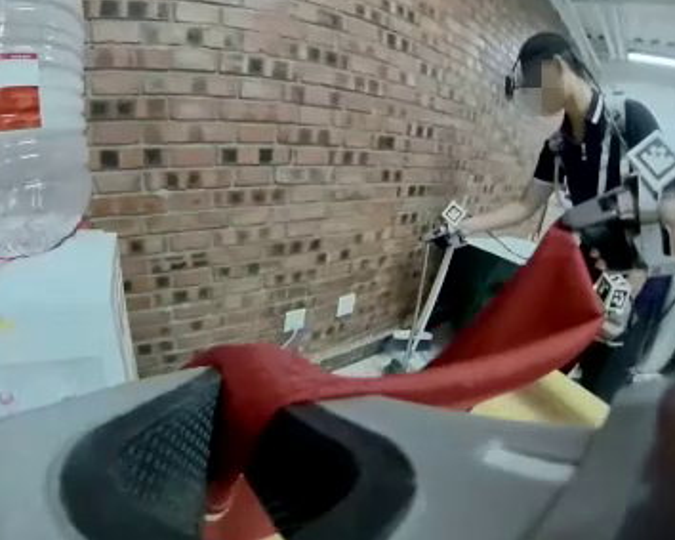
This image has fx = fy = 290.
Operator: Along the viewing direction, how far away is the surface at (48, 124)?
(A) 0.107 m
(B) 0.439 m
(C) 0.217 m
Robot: (C) 0.217 m
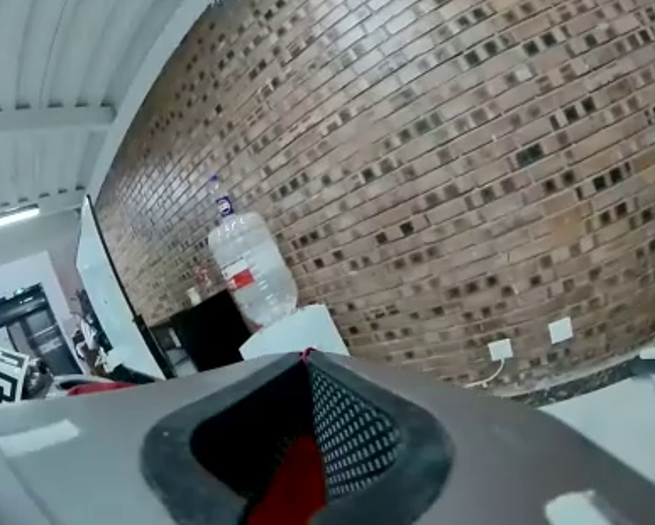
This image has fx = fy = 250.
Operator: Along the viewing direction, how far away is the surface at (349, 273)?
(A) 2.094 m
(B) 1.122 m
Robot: (B) 1.122 m
